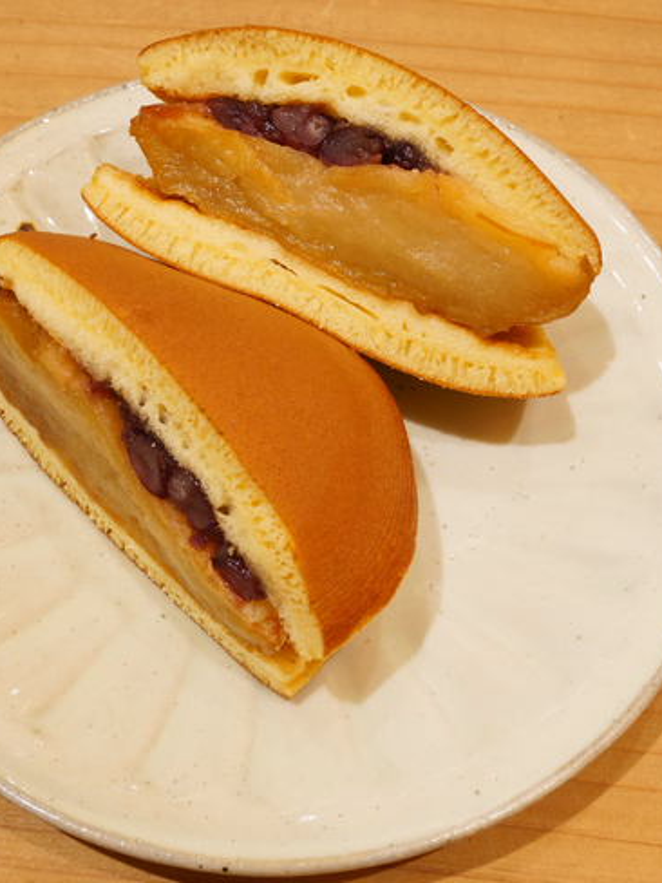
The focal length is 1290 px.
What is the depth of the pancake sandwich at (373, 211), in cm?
26.6
